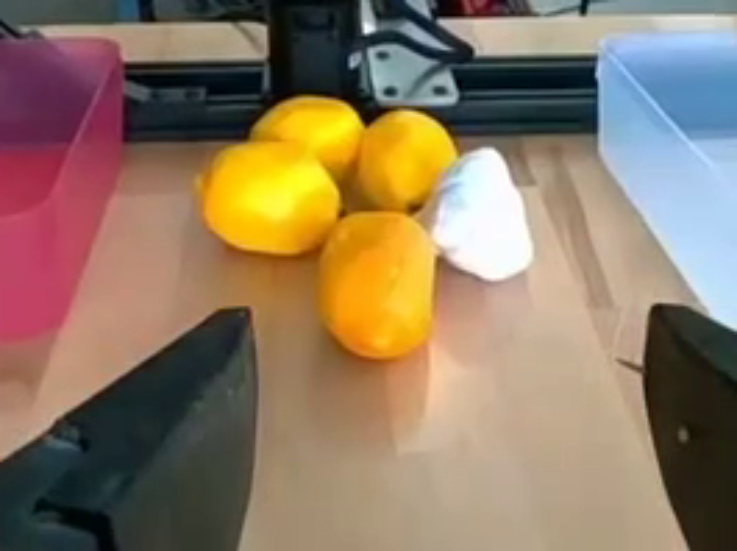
(1) Does the width of the yellow lemon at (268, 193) exceed 5.2 inches? Write 1 for yes and 0 for no.
Solution: 0
(2) So the gripper opens to 3 inches. Is the orange fruit at (379, 257) narrow enough for it? Write 1 for yes and 0 for no.
Solution: 1
(3) From the yellow lemon at (268, 193) to the orange fruit at (379, 257): what is the 3D move in camera-relative left/right, up/down and forward/back? Answer in inches.
Solution: right 2.0, down 1.0, back 2.1
